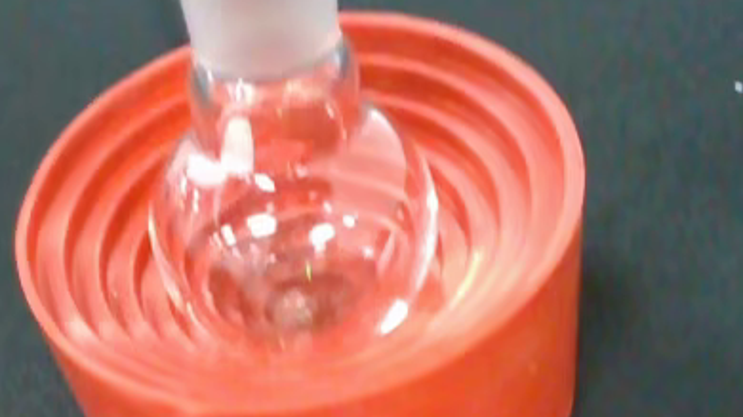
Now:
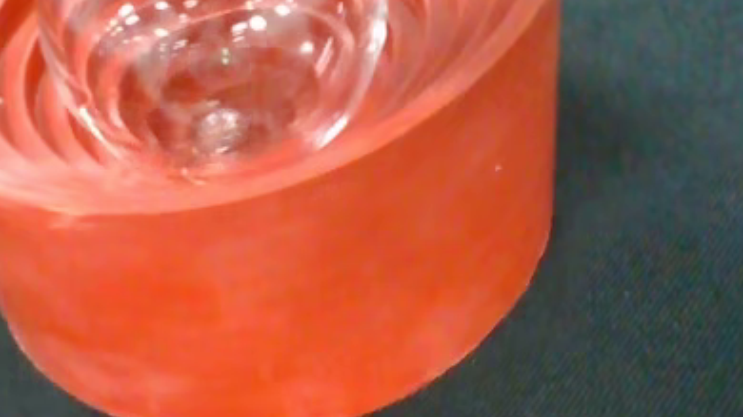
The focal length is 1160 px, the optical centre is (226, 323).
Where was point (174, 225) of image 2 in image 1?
[277, 416]
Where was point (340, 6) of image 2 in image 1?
[401, 225]
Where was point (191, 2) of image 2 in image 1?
[276, 218]
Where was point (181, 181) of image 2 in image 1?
[265, 361]
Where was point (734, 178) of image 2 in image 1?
[728, 353]
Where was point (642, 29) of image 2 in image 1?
[648, 216]
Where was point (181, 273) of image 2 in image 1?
out of view
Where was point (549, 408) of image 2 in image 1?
out of view
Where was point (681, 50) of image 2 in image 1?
[681, 236]
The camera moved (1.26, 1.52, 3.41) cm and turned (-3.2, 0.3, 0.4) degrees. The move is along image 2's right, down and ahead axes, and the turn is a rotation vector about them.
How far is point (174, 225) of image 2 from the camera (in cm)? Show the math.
Match in image 1: (277, 416)
Lens distortion: small
Without the rotation = (277, 416) rotated by (3.2, -0.3, -0.4) degrees = (271, 351)
Parallax in y = 351 - 225 = 126 px
Pixels from centre = 351 - 323 = 28 px
Depth = (focal length * move down - pixels from centre * move ahead) / parallax = (1160 * 1.52 - 28 * 3.41) / 126 = (1763.2 - 95.48) / 126 = 1667.72 / 126 = 13.2 cm
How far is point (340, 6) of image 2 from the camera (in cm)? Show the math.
Match in image 1: (401, 225)
Lens distortion: small
Without the rotation = (401, 225) rotated by (3.2, -0.3, -0.4) degrees = (395, 158)
Parallax in y = 158 - 6 = 152 px
Pixels from centre = 158 - 323 = -165 px
Depth = (focal length * move down - pixels from centre * move ahead) / parallax = (1160 * 1.52 - (-165) * 3.41) / 152 = (1763.2 - (-562.65)) / 152 = 2325.85 / 152 = 15.3 cm
